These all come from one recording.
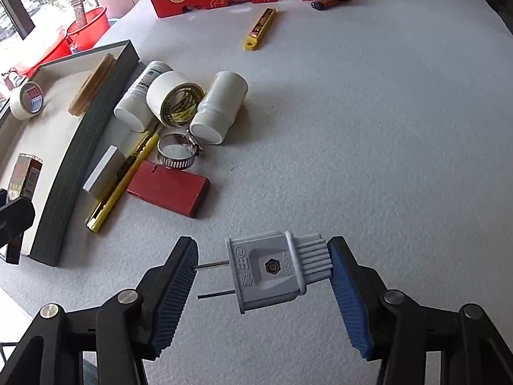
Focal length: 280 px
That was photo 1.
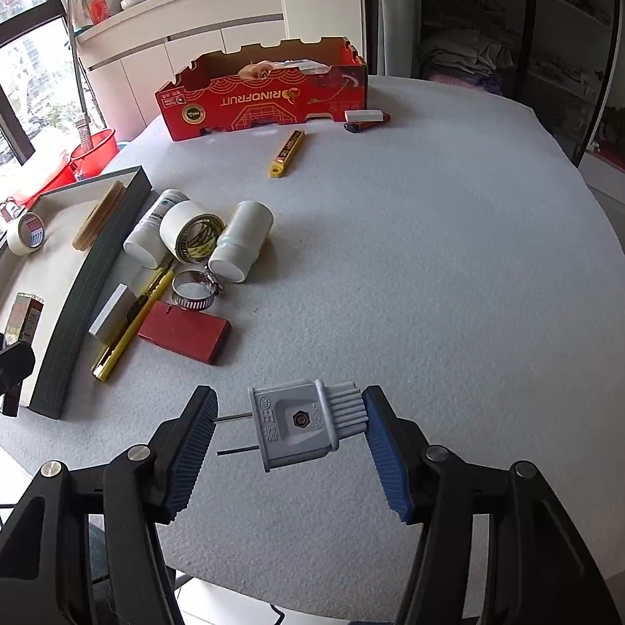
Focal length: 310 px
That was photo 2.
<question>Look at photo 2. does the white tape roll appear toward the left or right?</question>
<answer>left</answer>
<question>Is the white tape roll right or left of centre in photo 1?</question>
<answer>left</answer>
